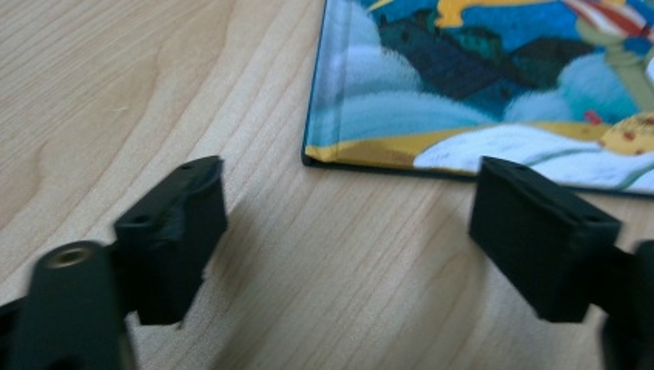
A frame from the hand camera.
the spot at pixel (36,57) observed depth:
13 cm
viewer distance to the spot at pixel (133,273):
6 cm
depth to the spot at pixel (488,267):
10 cm
